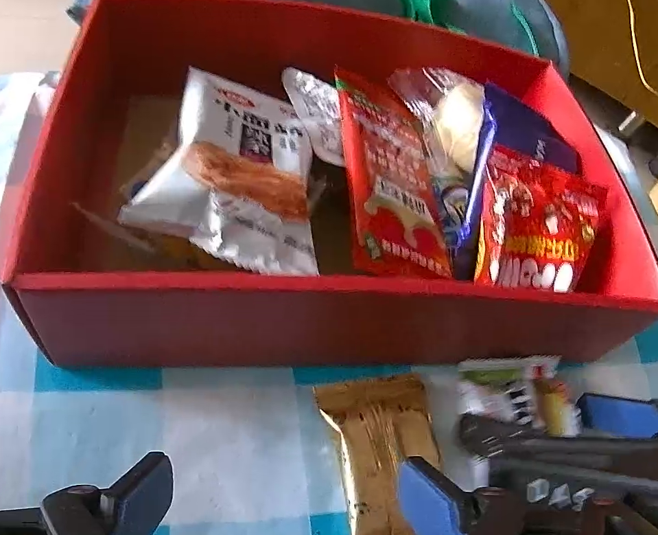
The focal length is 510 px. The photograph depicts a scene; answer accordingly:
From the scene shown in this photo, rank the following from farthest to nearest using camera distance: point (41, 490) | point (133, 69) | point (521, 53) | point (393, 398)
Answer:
point (521, 53)
point (133, 69)
point (393, 398)
point (41, 490)

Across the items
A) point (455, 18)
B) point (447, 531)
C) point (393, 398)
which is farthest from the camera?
point (455, 18)

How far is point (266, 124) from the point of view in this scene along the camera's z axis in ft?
0.766

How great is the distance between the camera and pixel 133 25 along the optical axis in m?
0.245

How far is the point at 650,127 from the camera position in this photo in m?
0.975

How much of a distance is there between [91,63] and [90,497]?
0.678 feet

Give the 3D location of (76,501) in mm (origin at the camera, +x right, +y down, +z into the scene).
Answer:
(-50, 45, 84)

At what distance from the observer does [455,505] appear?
9.9 centimetres

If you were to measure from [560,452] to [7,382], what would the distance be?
212mm

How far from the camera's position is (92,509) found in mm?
89

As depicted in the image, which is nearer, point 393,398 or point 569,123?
point 393,398

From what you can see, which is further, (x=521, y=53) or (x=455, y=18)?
(x=455, y=18)

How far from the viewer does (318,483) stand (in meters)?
0.194

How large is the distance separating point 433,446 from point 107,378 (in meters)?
0.140

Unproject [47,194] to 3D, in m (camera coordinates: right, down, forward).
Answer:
(-0.102, -0.030, 0.167)

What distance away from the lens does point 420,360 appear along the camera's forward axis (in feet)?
0.746

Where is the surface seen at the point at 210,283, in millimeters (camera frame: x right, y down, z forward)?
(-35, 4, 152)

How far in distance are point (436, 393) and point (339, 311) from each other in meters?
0.076

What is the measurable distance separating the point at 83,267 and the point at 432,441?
0.167 m

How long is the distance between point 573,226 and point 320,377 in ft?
0.476

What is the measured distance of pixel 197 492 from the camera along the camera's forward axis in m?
0.180

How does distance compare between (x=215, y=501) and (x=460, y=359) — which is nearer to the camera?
(x=215, y=501)

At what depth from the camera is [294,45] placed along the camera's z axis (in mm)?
275
